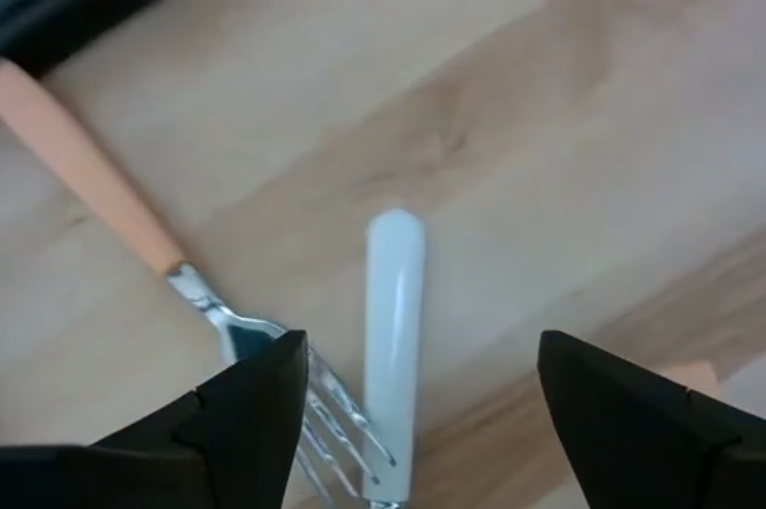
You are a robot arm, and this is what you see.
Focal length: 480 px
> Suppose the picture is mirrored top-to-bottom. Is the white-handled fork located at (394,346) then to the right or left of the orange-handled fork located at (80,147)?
right
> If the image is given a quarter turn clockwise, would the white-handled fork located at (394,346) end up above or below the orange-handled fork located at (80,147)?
below
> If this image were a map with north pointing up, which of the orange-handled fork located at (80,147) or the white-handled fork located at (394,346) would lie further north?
the orange-handled fork
